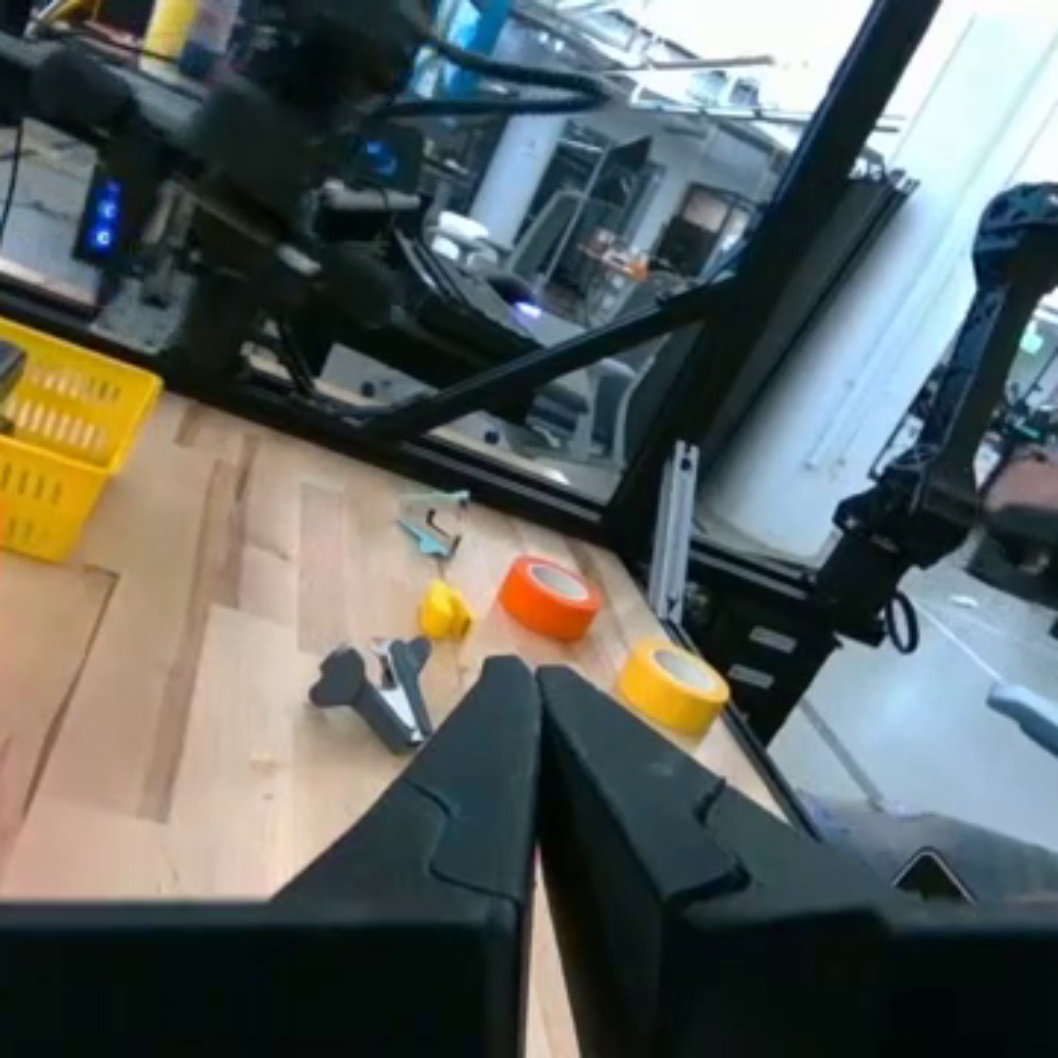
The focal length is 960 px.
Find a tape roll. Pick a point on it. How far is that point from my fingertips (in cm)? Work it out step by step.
Where the fingertips would meet: pixel (533, 706), depth ~ 11.0 cm
Tape roll: pixel (551, 601), depth ~ 60.6 cm
Ahead = object depth - fingertip depth = 60.6 - 11.0 = 49.6 cm
Right of the fingertips ~ 5.7 cm
Down from the fingertips ~ 2.0 cm
Straight-line distance = sqrt(ahead**2 + right**2 + down**2) = sqrt(49.6**2 + 5.7**2 + 2.0**2) = 50.0 cm
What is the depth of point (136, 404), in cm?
53.6
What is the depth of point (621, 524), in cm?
85.2
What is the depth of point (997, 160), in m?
3.254
